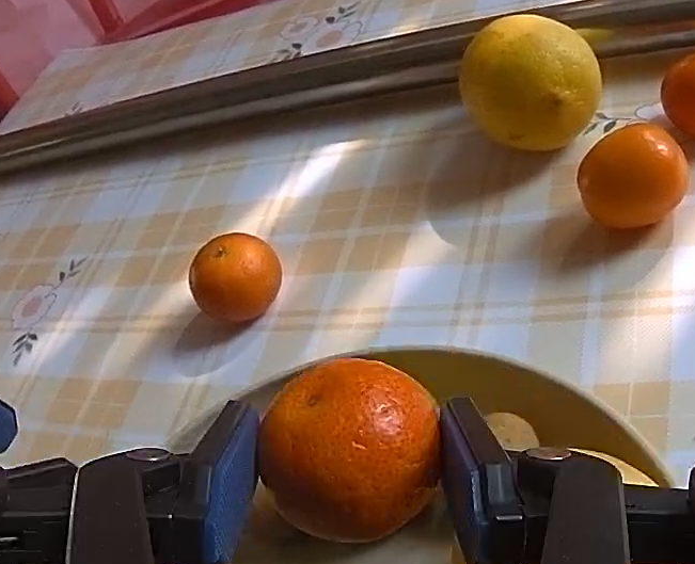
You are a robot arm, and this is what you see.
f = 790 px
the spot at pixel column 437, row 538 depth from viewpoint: 0.224 m
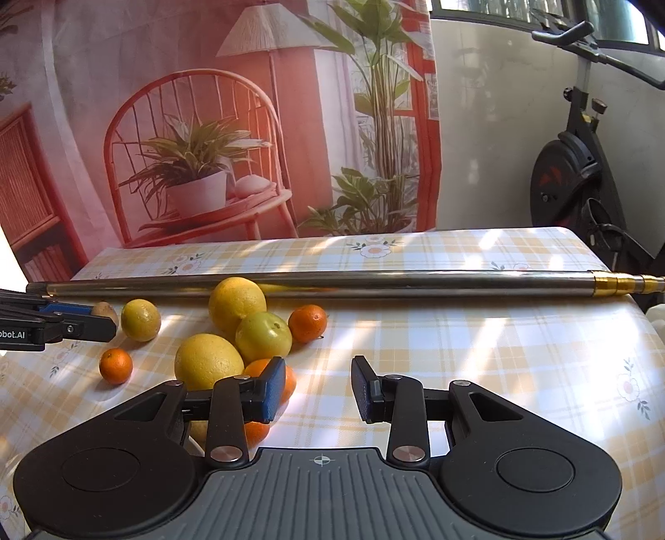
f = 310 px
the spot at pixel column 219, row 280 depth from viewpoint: 0.336 m
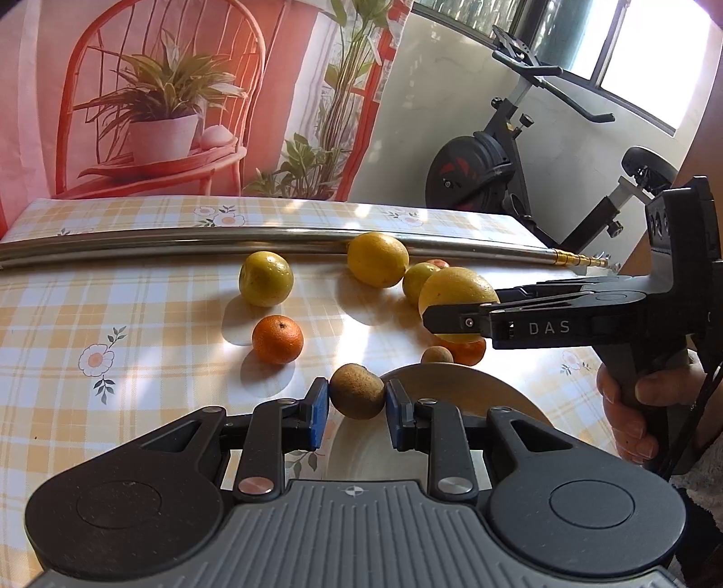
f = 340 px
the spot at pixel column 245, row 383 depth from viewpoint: 0.228 m
